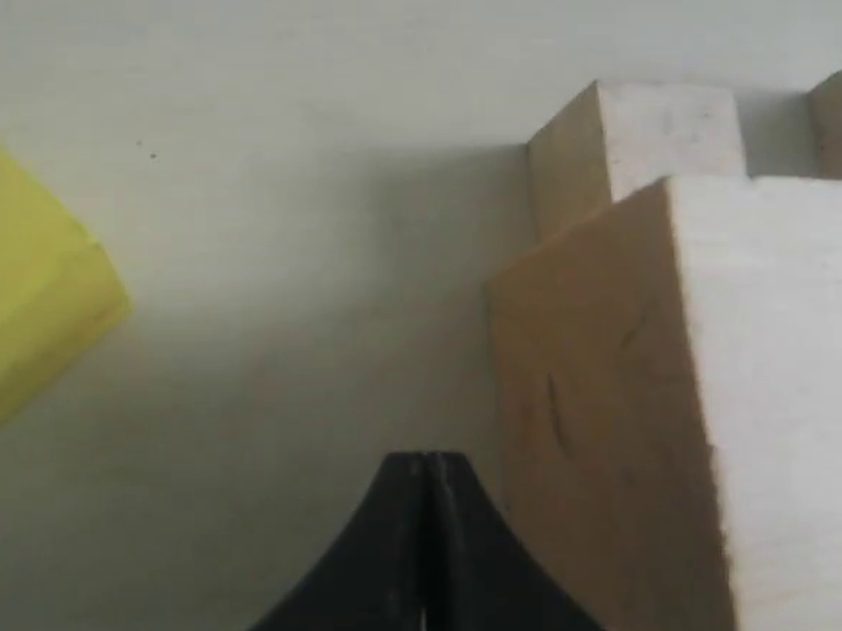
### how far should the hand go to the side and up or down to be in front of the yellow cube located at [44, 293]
You'd go 2 inches to the left and 1 inch up.

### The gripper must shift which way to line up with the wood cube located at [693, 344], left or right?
Right, judging by the image.

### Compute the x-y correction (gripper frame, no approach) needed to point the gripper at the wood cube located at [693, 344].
The in-plane displacement from the gripper axis to the wood cube located at [693, 344] amounts to 2 inches to the right and 1 inch up.

